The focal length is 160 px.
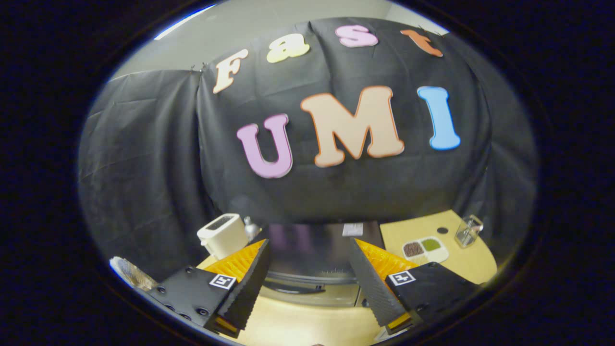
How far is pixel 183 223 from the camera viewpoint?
611 mm

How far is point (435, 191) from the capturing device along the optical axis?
527 mm

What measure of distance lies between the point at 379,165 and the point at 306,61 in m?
0.606

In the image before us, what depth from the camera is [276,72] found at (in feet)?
1.816

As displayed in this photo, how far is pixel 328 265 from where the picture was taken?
0.787ft

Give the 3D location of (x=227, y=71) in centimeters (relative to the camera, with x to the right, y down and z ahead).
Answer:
(-49.9, -73.5, 61.8)

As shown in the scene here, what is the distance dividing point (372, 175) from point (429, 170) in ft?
0.833

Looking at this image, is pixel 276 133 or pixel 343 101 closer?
pixel 343 101

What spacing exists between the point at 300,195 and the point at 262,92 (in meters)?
0.585

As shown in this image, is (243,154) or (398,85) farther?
(243,154)

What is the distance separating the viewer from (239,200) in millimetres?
807

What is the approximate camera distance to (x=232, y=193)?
0.806m

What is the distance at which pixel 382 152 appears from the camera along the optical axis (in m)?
0.548

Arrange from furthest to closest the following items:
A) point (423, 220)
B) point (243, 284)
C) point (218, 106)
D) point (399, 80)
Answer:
point (218, 106) > point (423, 220) > point (399, 80) > point (243, 284)

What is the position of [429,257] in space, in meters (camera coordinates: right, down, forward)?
(0.366, 0.279, 0.325)

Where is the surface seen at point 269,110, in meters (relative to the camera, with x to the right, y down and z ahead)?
(-0.184, -0.349, 0.617)

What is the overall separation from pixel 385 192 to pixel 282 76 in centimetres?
73.6

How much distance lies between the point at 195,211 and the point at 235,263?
87.1 cm

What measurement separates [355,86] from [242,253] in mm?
659

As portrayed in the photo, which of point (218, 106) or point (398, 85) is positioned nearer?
point (398, 85)

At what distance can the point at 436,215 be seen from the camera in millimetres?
523

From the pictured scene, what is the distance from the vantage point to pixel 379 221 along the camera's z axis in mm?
636

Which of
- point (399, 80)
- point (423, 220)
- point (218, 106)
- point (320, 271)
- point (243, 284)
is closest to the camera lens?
point (243, 284)
